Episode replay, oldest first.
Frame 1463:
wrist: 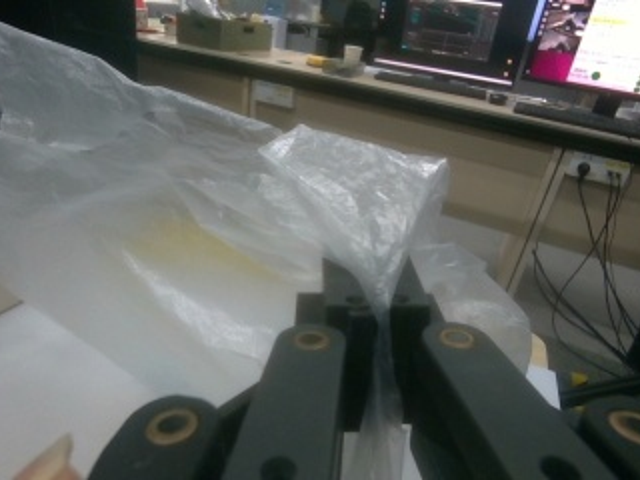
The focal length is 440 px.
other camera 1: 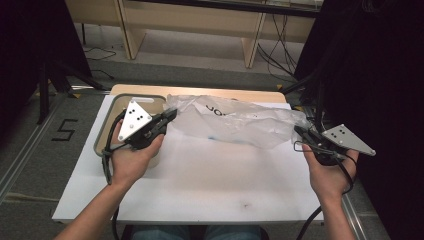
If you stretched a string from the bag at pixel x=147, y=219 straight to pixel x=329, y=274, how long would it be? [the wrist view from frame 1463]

Pixel x=329, y=274 lies at a distance from the bag at pixel x=147, y=219 of about 4.0 inches.

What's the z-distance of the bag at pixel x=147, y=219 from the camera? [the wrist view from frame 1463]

The z-distance from the camera to the bag at pixel x=147, y=219 is 6.9 inches.

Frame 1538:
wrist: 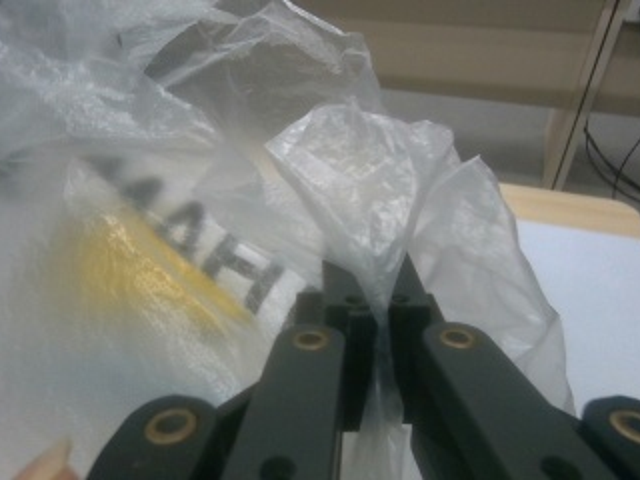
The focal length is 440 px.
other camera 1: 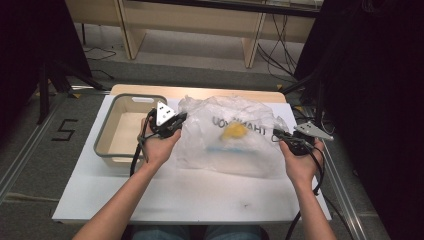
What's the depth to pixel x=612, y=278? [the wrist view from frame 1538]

Along the camera's viewing axis, pixel x=612, y=278 is 12.8 inches out.

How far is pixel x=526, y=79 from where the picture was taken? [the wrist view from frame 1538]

Relative to the camera, pixel x=526, y=79 sits at a depth of 56.7 inches.

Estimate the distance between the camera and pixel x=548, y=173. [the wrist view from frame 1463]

Seen from the camera, pixel x=548, y=173 lies at a depth of 58.9 inches.

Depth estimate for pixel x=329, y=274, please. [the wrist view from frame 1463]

The range from the camera to pixel x=329, y=274 is 4.1 inches.

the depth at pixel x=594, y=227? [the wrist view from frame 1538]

The distance between the lens and pixel x=594, y=227 is 16.1 inches.

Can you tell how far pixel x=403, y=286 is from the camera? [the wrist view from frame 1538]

The z-distance from the camera to pixel x=403, y=286 is 3.5 inches.

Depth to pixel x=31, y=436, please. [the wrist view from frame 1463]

The depth at pixel x=31, y=436 is 12.8 inches.

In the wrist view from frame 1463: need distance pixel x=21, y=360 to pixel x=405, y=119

Pixel x=405, y=119 lies at a distance from pixel x=21, y=360 of about 59.4 inches.

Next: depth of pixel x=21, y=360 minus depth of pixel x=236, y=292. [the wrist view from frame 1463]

From the viewpoint, pixel x=21, y=360 is farther than pixel x=236, y=292 by approximately 8.6 inches.

